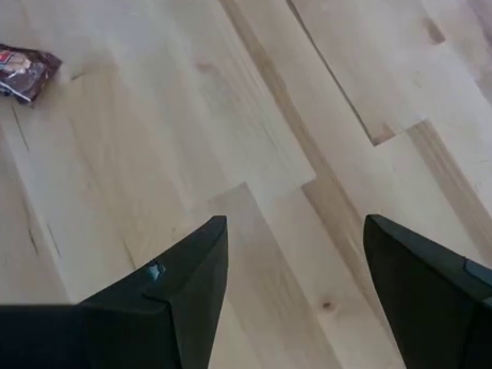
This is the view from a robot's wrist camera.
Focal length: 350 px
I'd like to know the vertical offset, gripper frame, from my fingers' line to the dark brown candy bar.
4.0 centimeters up
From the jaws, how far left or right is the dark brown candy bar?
18.2 centimeters to the left
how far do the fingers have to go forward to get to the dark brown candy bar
about 13.7 centimeters
